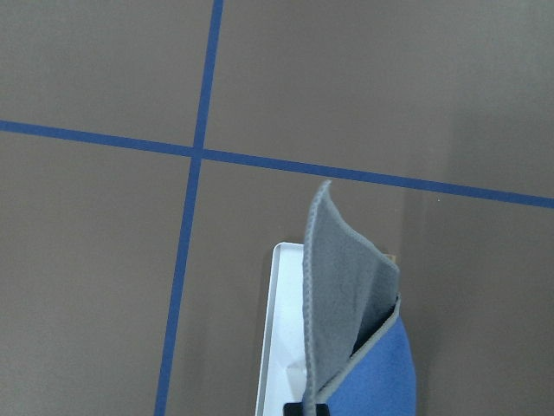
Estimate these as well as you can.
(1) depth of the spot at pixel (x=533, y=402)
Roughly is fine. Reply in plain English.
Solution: Along the camera's viewing axis, the spot at pixel (x=533, y=402) is 39 cm out.
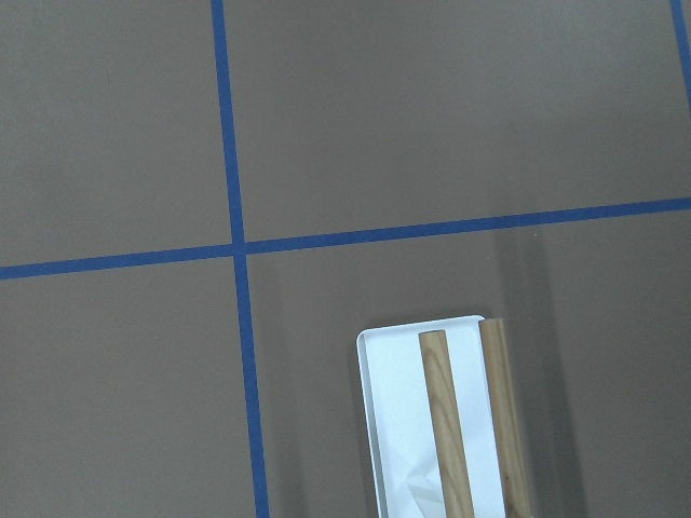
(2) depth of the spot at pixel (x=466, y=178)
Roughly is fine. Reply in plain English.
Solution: Along the camera's viewing axis, the spot at pixel (x=466, y=178) is 42 cm out.
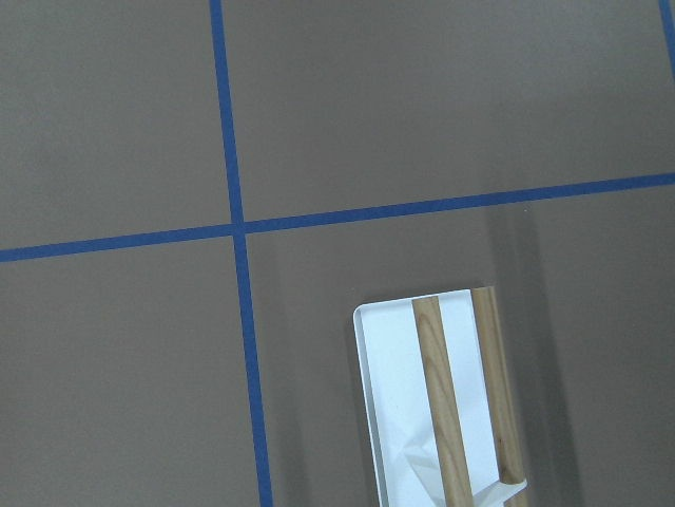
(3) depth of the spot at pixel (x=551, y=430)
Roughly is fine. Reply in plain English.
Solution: Along the camera's viewing axis, the spot at pixel (x=551, y=430) is 40 cm out.
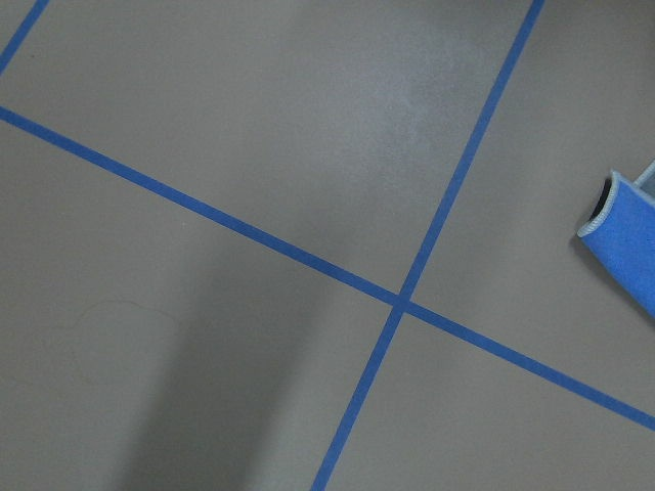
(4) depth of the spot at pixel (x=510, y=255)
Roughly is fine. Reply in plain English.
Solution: Along the camera's viewing axis, the spot at pixel (x=510, y=255) is 40 cm out.
